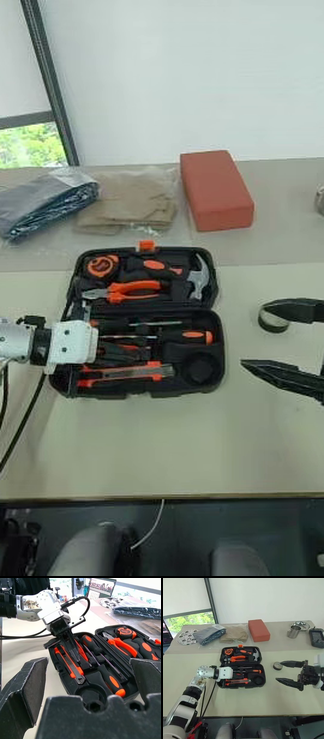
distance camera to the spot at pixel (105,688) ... 258 mm
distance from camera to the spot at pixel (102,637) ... 409 mm
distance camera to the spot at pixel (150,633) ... 464 mm
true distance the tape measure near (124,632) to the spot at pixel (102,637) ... 69 mm
